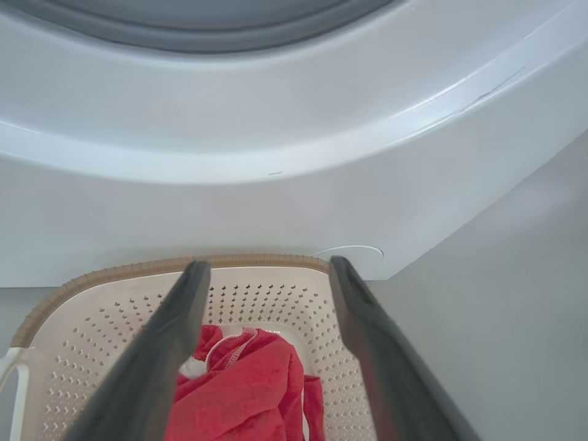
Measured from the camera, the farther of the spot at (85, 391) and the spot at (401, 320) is the spot at (401, 320).
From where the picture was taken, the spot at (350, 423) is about 291 millimetres away.
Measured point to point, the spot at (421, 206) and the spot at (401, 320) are 243 millimetres apart.
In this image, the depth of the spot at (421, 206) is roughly 291 millimetres.
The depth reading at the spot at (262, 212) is 260 millimetres.
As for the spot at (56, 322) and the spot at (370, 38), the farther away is the spot at (56, 322).
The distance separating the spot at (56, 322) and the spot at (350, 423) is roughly 290 millimetres.
